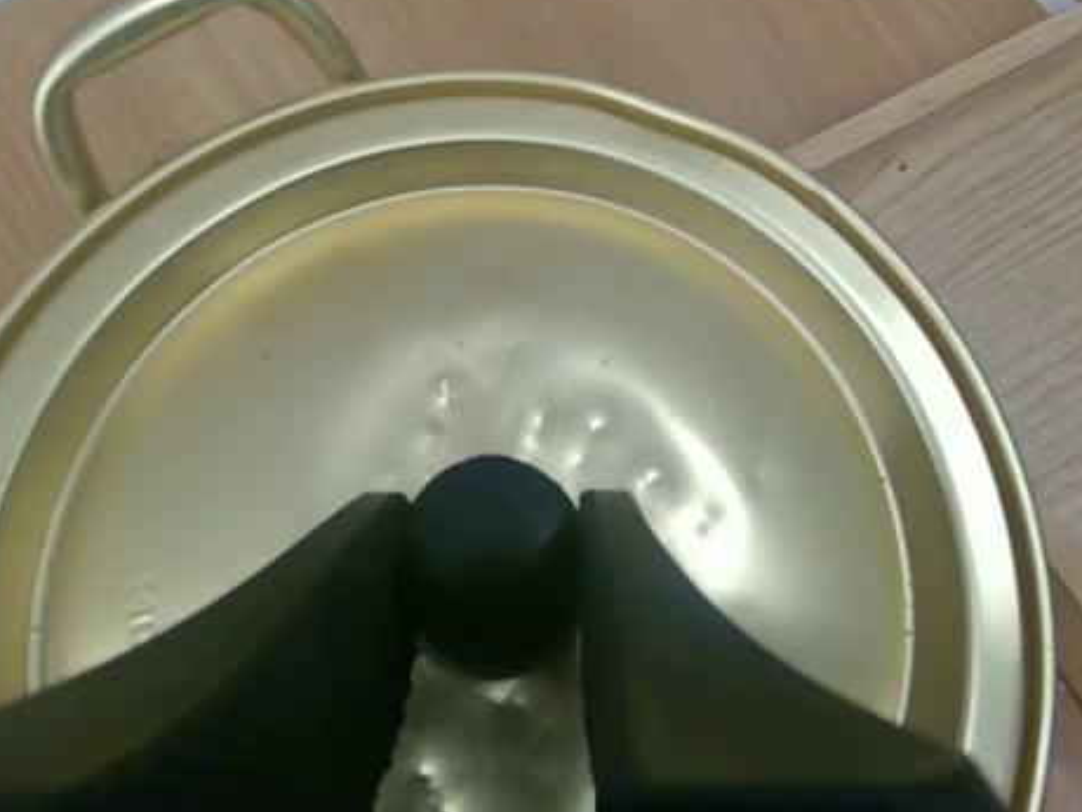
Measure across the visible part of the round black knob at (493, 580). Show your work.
Actual size ~ 2.8 cm
Edge pixels: (493, 457), (493, 676)
Apparent size = 676 - 457 = 219 px
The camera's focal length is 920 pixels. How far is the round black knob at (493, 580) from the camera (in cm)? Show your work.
Distance = focal length * actual size / apparent size = 920 * 2.8 / 219 = 11.8 cm
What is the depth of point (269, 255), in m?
0.147
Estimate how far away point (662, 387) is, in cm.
14.6
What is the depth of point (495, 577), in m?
0.109
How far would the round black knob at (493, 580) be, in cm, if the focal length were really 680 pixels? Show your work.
Distance = focal length * actual size / apparent size = 680 * 2.8 / 219 = 8.7 cm
